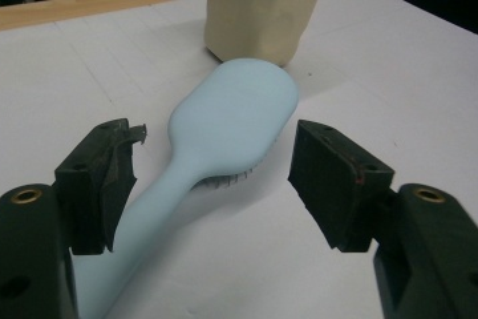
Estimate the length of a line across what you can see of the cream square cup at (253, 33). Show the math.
Physical size ≈ 9.6 cm
Edge pixels: (205, 33), (303, 33)
Apparent size = 303 − 205 = 98 px
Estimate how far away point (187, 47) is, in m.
0.315
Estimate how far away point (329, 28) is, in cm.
38.0
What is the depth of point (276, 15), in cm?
24.3
